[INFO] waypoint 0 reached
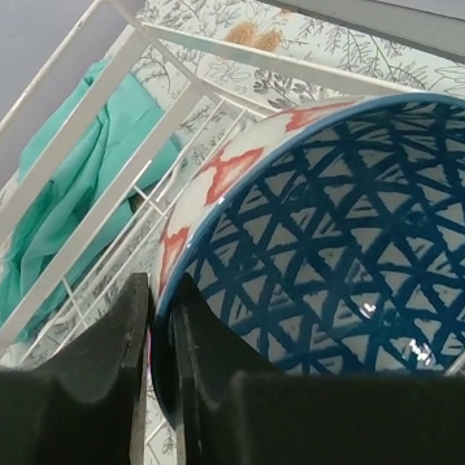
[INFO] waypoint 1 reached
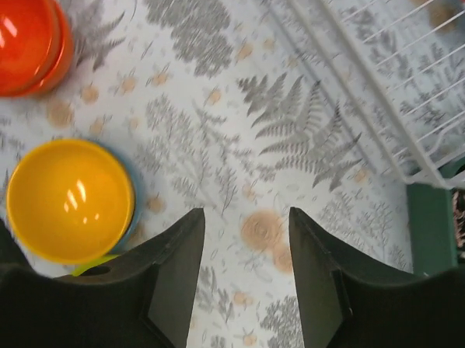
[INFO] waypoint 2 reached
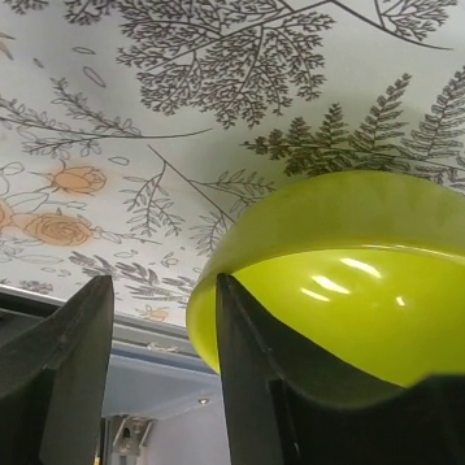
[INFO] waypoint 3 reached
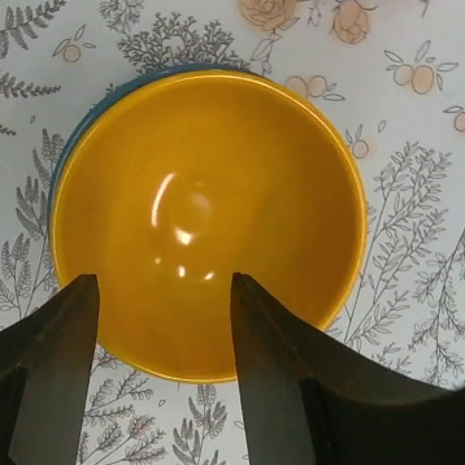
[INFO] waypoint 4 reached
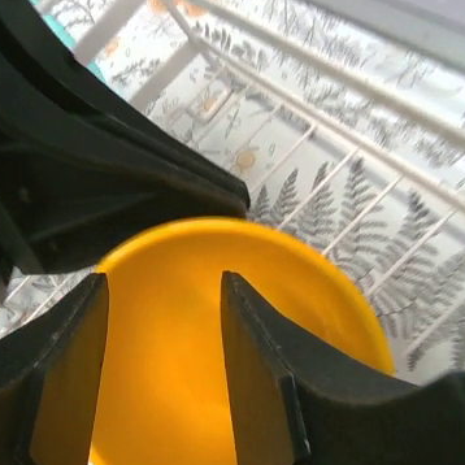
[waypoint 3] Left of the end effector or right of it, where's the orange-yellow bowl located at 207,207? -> Right
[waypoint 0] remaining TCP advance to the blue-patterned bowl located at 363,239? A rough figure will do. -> 3cm
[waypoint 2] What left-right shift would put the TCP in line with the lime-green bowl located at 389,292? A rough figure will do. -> 8cm to the right
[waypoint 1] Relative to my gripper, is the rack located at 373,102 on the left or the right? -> Right
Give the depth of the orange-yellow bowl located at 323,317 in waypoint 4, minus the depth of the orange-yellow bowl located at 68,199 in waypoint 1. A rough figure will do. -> -13cm
